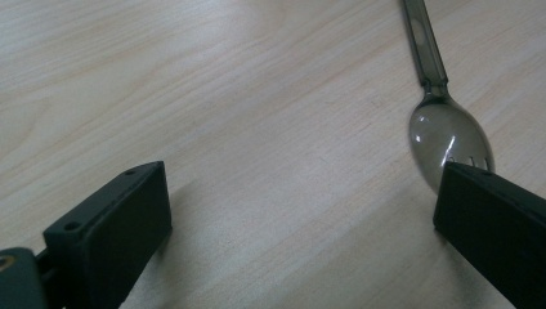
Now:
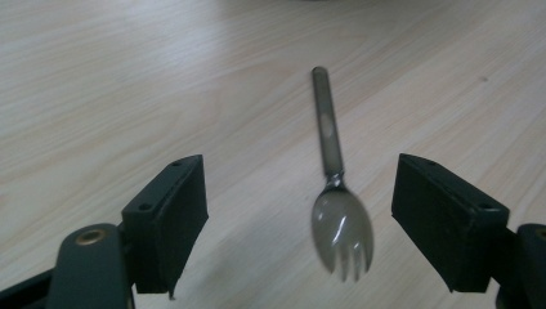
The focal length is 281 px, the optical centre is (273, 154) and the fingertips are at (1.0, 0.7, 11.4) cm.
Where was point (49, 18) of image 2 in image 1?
out of view
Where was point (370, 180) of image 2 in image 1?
[480, 94]
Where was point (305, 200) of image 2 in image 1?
[399, 112]
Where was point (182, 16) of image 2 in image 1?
out of view
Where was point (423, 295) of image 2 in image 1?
out of view
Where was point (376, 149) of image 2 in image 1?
[485, 60]
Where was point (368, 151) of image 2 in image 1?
[475, 61]
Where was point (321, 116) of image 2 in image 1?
[411, 21]
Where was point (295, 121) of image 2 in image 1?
[378, 27]
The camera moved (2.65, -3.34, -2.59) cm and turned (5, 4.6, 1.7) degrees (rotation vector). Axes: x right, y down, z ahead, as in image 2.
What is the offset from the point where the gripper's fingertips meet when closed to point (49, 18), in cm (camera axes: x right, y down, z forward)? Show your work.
Same point in image 1: out of view, so can't triangulate
Estimated depth ≈ 21.8 cm
Right of the camera ≈ -17.6 cm
Down from the camera ≈ -10.7 cm
From the fingertips = (right, down, depth) − fingertips = (-17.6, -10.7, 21.8) − (1.0, 0.7, 11.4) = (-18.6, -11.4, 10.4) cm
Would the fingertips close on that exact spot? no
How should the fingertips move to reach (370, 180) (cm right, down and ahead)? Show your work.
Same point in image 1: (480, 94)
Lens distortion: small
Corrected for the turn = (480, 94) rotated by (-5, -4.6, -1.7) degrees = (443, 116)
Shift in x = 443 − 370 = 73 px
Pixels from centre = 443 − 273 = 170 px
Depth = (focal length × move right − pixels from centre × move ahead) ÷ shift = (281 × 2.65 − 170 × (-2.59)) ÷ 73 = (744.65 − (-440.3)) ÷ 73 = 1184.95 ÷ 73 = 16.2 cm
Right of the camera = (x − centre x) × depth ÷ focal length = (370 − 273) × 16.2 ÷ 281 = 5.6 cm
Down from the camera = (y − centre y) × depth ÷ focal length = (180 − 154) × 16.2 ÷ 281 = 1.5 cm
From the fingertips = (right, down, depth) − fingertips = (5.6, 1.5, 16.2) − (1.0, 0.7, 11.4) = (4.6, 0.8, 4.8) cm
Would the fingertips close on that exact spot? no
